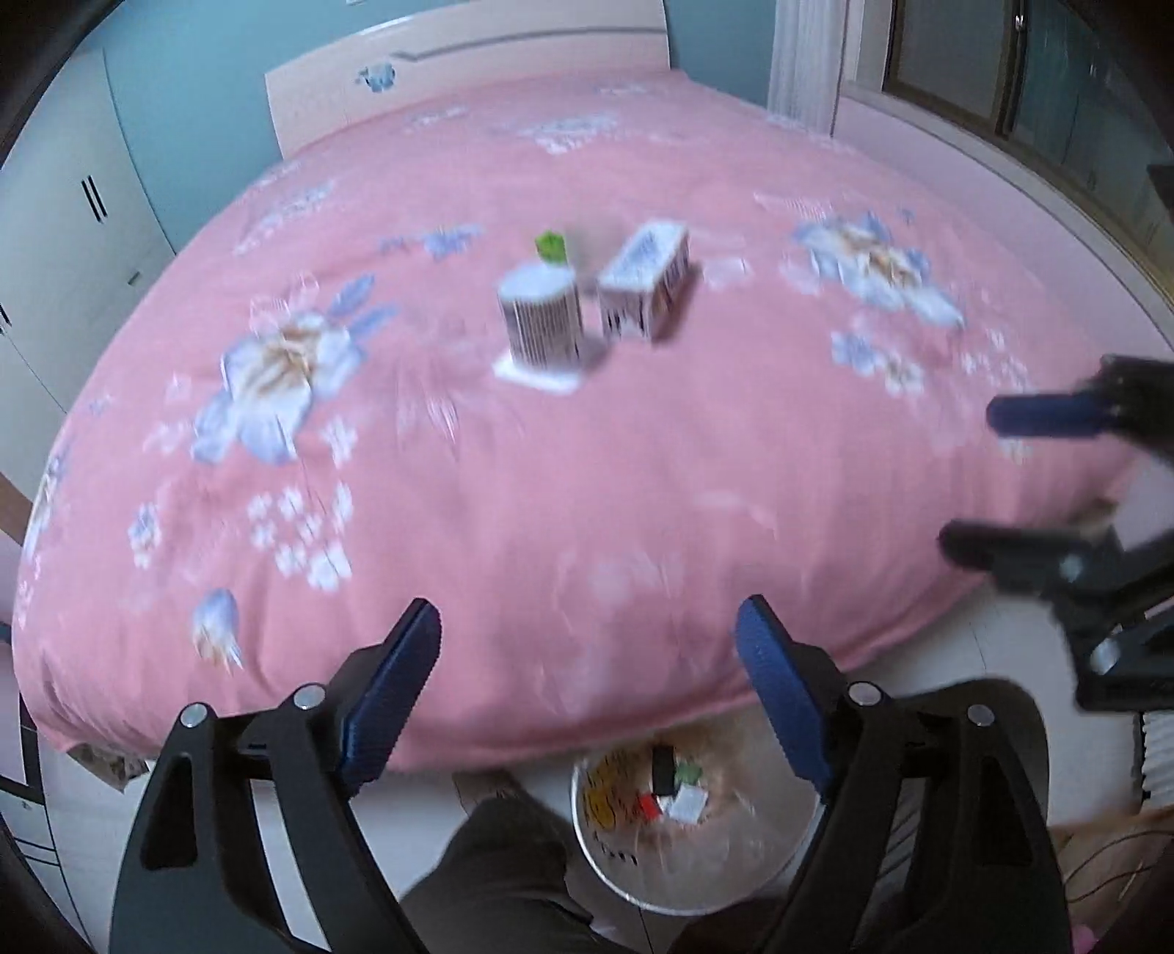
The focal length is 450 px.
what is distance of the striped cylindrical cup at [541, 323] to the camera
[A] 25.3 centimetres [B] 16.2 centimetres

[A] 25.3 centimetres

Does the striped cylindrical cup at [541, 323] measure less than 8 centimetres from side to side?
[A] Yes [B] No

[A] Yes

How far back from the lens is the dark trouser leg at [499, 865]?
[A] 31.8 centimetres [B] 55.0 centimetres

[A] 31.8 centimetres

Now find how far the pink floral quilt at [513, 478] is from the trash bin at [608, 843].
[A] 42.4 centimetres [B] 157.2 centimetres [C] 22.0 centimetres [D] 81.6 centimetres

[A] 42.4 centimetres

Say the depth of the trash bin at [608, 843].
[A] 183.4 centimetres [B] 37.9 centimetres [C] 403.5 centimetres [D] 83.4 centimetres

[B] 37.9 centimetres

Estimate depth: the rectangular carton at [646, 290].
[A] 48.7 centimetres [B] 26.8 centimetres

[B] 26.8 centimetres

